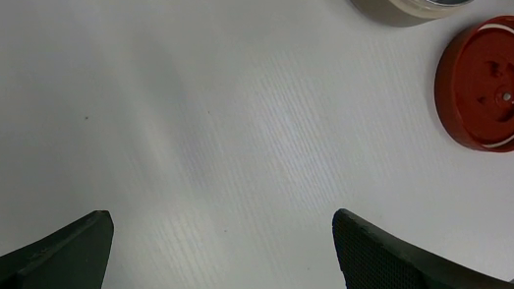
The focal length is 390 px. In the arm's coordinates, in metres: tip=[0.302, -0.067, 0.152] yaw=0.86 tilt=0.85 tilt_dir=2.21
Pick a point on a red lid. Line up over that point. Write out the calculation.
Red lid: at (486, 82)
Where the gripper would land: (176, 187)
Error right in the image ≈ 0.279 m
Error up in the image ≈ 0.087 m
Image right, in the arm's axes = (cos(yaw), sin(yaw)) = (cos(0.86), sin(0.86)) = (0.652, 0.758)
Image up, in the arm's axes = (-sin(yaw), cos(yaw)) = (-0.758, 0.652)
Move = error right × image right + error up × image up = 0.279 × (0.652, 0.758) + 0.087 × (-0.758, 0.652) = (0.116, 0.268) m
Goal = tip + move = (0.302, -0.067) + (0.116, 0.268) = (0.418, 0.201) m
Distance to move = √(0.116² + 0.268²) = 0.292 m
Already lined up (within 0.02 m)? 0.292 ≥ 0.02, so no
